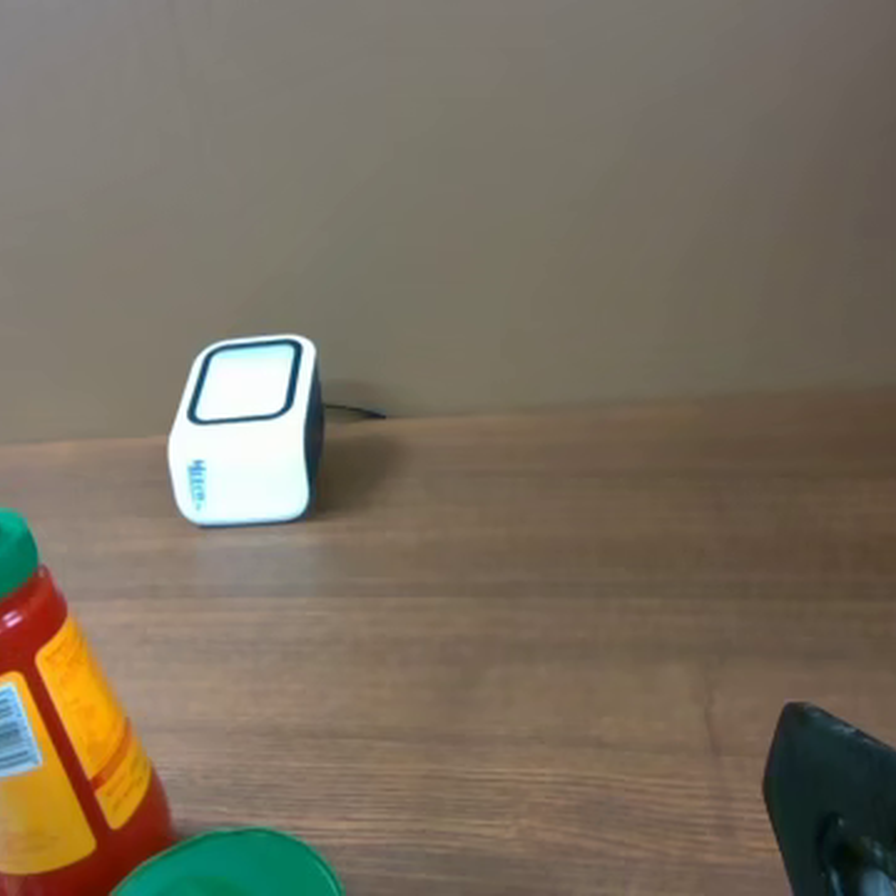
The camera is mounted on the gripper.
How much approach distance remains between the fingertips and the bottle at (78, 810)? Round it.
10 centimeters
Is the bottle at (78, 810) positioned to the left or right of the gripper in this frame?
left
